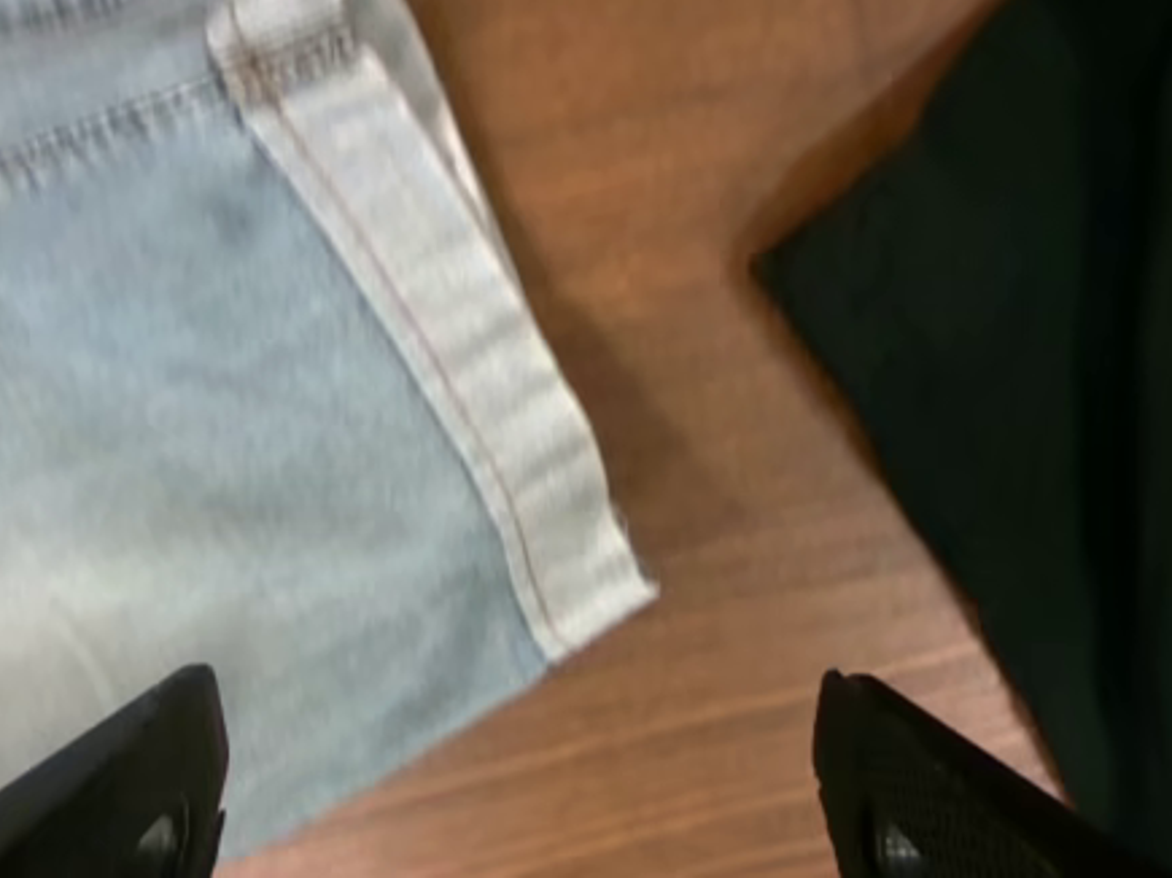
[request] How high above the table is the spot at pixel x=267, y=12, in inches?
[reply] Its height is 0.0 inches.
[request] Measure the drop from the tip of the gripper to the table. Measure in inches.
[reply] The tips are 5.9 inches up.
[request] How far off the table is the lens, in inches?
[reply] It's 9.4 inches up.
